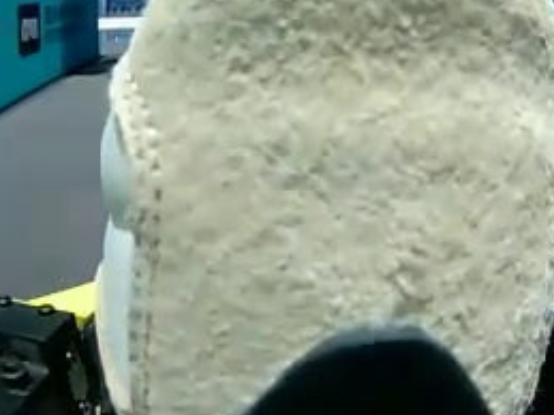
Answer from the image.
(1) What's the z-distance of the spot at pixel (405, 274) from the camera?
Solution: The depth is 0.049 metres.
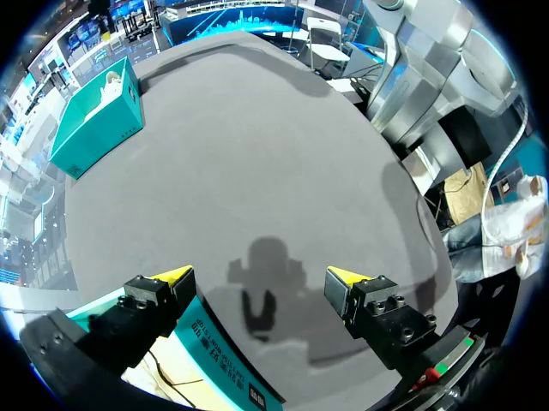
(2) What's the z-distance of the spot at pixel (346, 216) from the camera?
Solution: The depth is 0.355 metres.
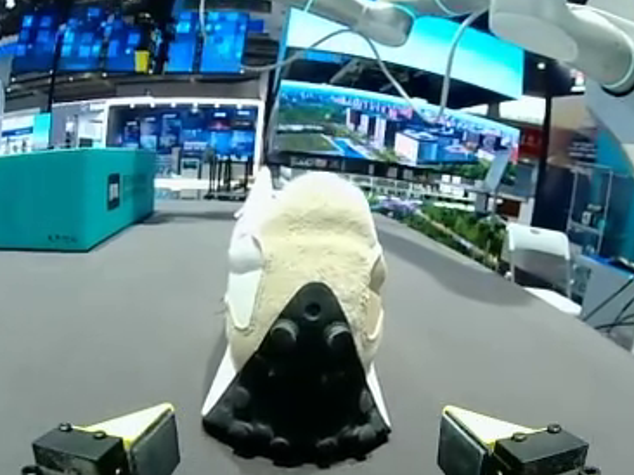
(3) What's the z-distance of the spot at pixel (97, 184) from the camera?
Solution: The depth is 0.446 metres.
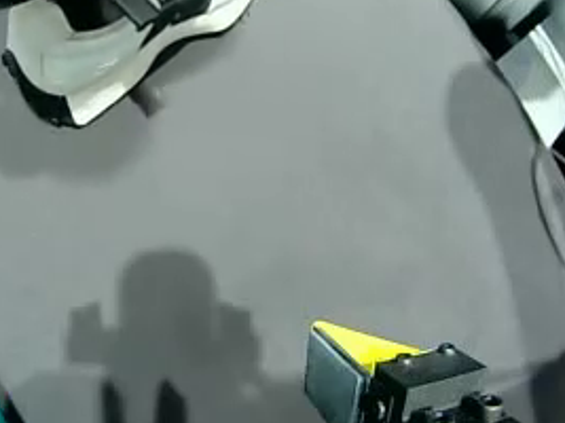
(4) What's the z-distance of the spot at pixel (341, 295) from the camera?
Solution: The depth is 0.359 metres.
